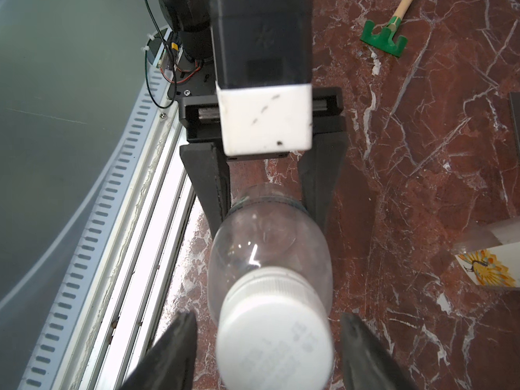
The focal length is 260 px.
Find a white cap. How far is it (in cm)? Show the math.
Pixel: (275, 349)
Edges: (217, 336), (330, 336)
Size in the image = 330 - 217 = 113 px
Actual size ~ 3.6 cm
Depth = focal length * actual size / size in the image = 260 * 3.6 / 113 = 8.3 cm
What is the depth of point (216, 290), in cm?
12.1
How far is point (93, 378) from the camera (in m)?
0.310
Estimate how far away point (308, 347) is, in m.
0.083
